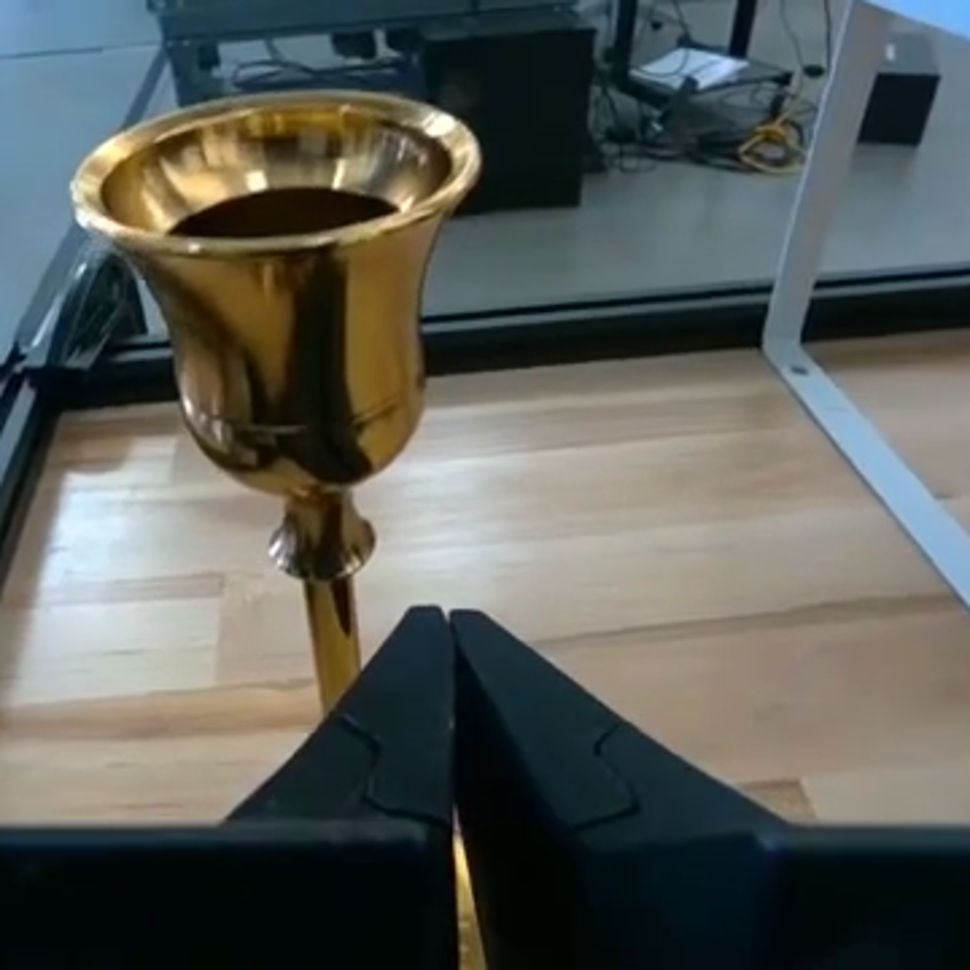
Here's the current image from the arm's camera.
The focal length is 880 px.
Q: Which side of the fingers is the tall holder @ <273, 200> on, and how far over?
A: Left 1.8 centimeters
